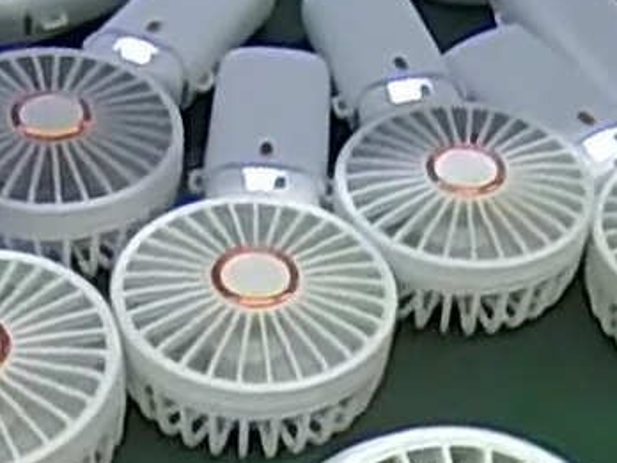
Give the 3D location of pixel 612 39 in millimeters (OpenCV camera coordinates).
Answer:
(123, -77, 557)

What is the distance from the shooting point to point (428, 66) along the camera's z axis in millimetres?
527

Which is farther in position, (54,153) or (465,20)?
(465,20)

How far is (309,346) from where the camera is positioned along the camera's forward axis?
1.340 feet

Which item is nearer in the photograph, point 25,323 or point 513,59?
point 25,323

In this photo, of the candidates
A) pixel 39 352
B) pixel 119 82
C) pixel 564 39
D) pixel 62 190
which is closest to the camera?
pixel 39 352

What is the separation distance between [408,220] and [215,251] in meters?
0.065

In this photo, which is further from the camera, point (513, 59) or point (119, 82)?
point (513, 59)

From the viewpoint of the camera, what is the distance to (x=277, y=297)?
42.3cm

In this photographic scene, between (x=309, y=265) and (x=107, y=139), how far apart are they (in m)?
0.085

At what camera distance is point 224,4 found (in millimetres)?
544

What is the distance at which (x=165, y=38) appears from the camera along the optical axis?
52.1 centimetres

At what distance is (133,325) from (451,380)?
0.112 m

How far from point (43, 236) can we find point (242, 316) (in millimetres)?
76

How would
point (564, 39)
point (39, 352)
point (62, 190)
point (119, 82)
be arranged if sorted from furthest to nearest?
point (564, 39)
point (119, 82)
point (62, 190)
point (39, 352)

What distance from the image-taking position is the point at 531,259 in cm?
44.3

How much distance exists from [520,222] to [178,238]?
11.3cm

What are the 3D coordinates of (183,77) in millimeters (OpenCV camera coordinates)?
(-46, -57, 515)

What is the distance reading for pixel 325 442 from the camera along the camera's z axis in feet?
1.388

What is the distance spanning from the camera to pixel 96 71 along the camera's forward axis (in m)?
0.495

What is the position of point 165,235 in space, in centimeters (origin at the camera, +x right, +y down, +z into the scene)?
(-4.6, 0.1, 44.0)

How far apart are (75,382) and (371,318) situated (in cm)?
9.2

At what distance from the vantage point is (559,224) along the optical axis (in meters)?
0.453
